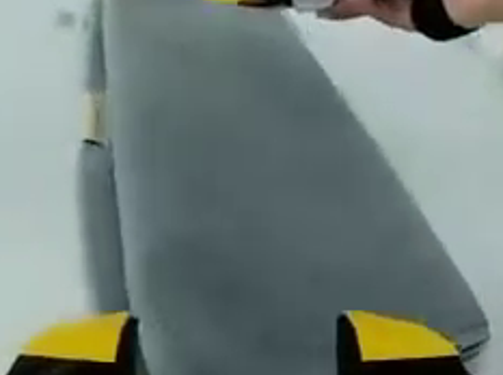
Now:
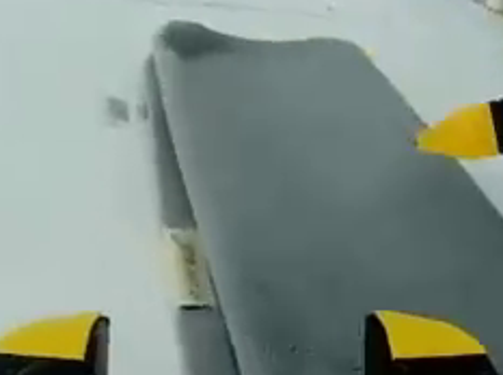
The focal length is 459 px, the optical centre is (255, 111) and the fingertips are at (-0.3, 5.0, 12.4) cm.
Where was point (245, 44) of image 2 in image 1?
out of view
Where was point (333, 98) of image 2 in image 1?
[260, 58]
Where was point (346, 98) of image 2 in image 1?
[271, 60]
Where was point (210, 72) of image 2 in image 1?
[149, 8]
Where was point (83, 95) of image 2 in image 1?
[37, 29]
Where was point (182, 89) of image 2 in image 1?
[121, 17]
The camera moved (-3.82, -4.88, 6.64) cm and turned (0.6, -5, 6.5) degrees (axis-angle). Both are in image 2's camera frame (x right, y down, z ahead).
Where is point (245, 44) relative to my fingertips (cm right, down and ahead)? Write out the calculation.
In image 1: out of view, so can't triangulate
Estimated depth: about 33.6 cm
Right of the camera = (x - centre x) * depth / focal length = (245 - 255) * 33.6 / 459 = -0.7 cm
Down from the camera = (y - centre y) * depth / focal length = (44 - 111) * 33.6 / 459 = -4.9 cm
From the fingertips = (right, down, depth) - fingertips = (-0.7, -4.9, 33.6) - (-0.3, 5.0, 12.4) = (-0.4, -9.9, 21.2) cm
Would the fingertips close on that exact spot? no
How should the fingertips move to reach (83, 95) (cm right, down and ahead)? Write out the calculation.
In image 1: (37, 29)
Lens distortion: too large to triangulate
Estimated depth: about 26.7 cm
Right of the camera: about -10.6 cm
Down from the camera: about -1.0 cm
From the fingertips = (right, down, depth) - fingertips = (-10.6, -1.0, 26.7) - (-0.3, 5.0, 12.4) = (-10.3, -6.0, 14.3) cm
Would the fingertips close on that exact spot? no
